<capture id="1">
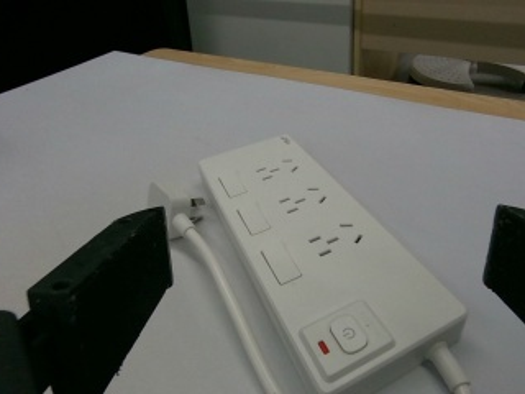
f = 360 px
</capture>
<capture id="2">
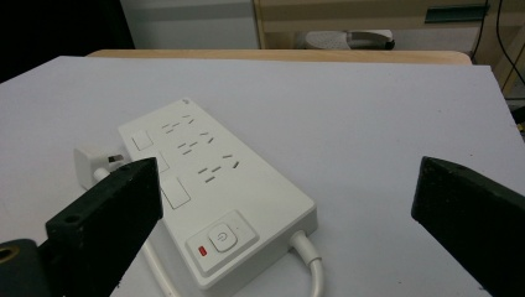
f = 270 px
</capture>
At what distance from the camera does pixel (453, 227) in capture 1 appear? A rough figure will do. 10 inches
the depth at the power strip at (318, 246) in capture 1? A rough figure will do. 8 inches
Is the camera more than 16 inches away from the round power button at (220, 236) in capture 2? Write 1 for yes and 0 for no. 0
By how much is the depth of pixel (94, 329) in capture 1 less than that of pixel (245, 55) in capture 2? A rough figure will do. 17 inches
